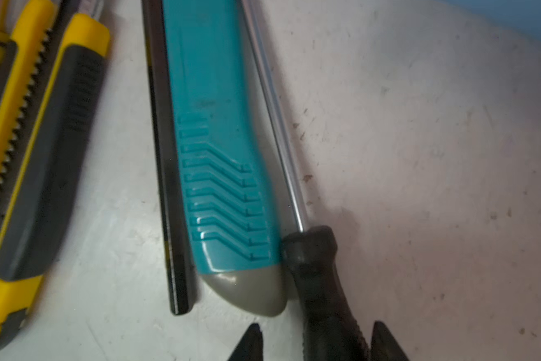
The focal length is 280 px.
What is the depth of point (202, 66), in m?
0.101
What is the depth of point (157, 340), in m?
0.119
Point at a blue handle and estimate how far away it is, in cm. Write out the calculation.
Location: (227, 194)
Endpoints: (173, 107), (246, 95)
Apparent span = sqrt((246 - 173)^2 + (107 - 95)^2) = 74 px
Real span: about 2.7 cm
Depth = focal length * real span / apparent span = 280 * 2.7 / 74 = 10.2 cm
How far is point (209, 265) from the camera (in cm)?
10.1
